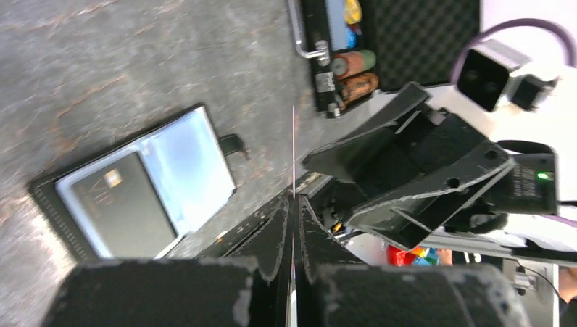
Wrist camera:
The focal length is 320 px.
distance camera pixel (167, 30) About 10.9 inches.
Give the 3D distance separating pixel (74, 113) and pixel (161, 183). About 3.2 inches.
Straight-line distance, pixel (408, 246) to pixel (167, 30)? About 10.7 inches.
